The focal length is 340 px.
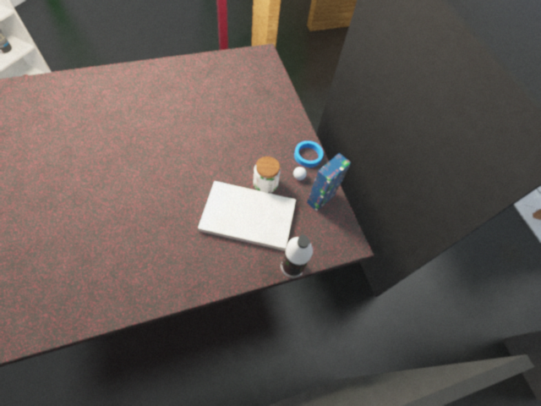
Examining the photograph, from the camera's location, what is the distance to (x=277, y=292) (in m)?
1.814

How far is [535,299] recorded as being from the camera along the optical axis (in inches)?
75.51

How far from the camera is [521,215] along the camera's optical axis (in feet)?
7.174

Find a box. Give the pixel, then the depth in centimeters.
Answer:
(328, 182), 91.3 centimeters

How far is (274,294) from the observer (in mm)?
1806

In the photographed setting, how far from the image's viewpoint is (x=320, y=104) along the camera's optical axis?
252.2 centimetres

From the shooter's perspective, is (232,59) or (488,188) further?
(232,59)

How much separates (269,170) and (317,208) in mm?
191

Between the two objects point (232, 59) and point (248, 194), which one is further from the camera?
point (232, 59)

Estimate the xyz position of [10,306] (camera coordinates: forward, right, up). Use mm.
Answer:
(852, -654, -260)

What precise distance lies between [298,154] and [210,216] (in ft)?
1.195

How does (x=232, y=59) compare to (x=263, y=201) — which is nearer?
(x=263, y=201)

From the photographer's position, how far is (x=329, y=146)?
198.1 centimetres

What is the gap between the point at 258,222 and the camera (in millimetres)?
1000

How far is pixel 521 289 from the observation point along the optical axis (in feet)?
6.359

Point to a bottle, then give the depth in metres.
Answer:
(297,256), 0.827 metres

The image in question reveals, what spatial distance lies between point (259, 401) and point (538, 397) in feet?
4.474

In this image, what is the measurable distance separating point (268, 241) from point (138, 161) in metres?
0.502

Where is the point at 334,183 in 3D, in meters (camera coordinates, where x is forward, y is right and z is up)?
(0.970, 0.183, 0.054)
